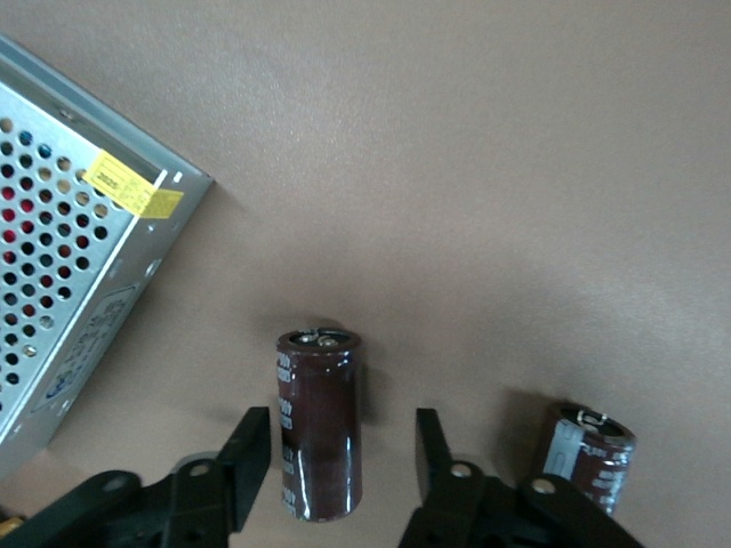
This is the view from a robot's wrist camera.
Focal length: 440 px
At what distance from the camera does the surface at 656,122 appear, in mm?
Its depth is about 158 millimeters.
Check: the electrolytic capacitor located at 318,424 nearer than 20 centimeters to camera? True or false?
True
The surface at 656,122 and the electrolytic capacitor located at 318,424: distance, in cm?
roughly 15.9 centimeters
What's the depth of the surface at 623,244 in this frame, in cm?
Roughly 16.4 centimeters.
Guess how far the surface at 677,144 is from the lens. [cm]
It's 15.9 centimeters away.
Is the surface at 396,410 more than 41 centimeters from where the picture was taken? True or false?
False
